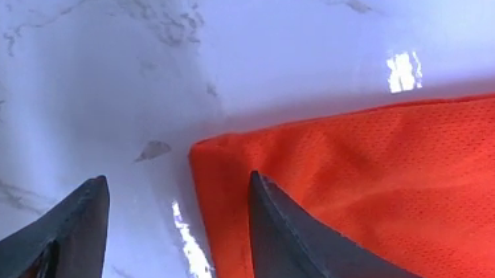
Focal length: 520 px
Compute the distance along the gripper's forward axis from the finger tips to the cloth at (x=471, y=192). approx. 0.006 metres
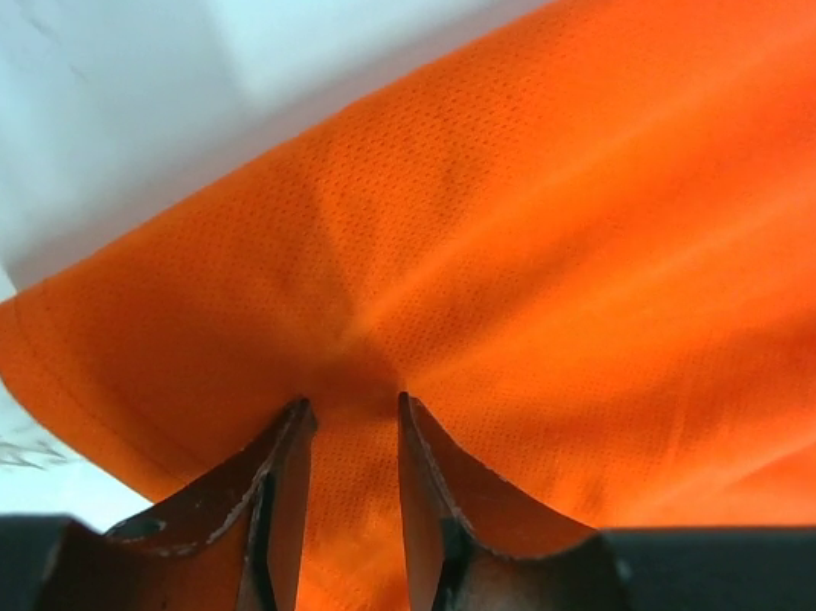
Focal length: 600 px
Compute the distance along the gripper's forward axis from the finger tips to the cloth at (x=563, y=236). approx. 0.019 metres
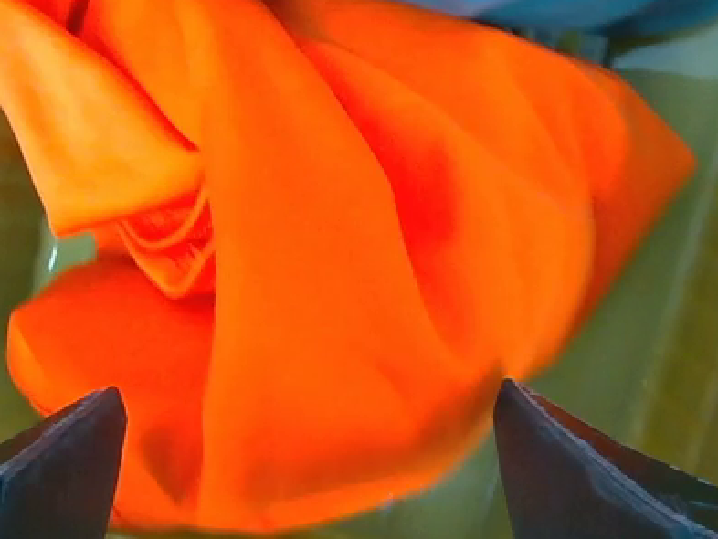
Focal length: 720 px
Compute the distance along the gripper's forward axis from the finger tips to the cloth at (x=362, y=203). approx. 0.042 metres
